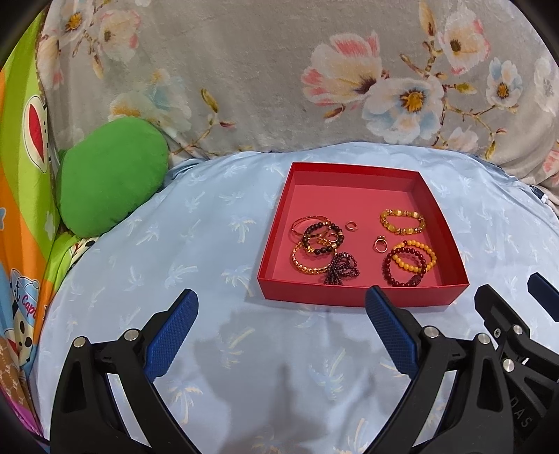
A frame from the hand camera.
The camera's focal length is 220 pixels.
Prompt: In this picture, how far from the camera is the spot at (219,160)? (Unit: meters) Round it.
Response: 0.49 m.

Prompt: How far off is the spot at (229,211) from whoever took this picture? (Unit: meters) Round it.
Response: 0.36 m.

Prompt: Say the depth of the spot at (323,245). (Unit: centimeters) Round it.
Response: 29 cm.

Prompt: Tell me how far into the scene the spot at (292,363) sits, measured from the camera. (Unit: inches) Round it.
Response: 7 in.

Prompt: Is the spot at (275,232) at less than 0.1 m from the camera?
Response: No.

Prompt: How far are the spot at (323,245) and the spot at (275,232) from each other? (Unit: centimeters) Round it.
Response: 7 cm.

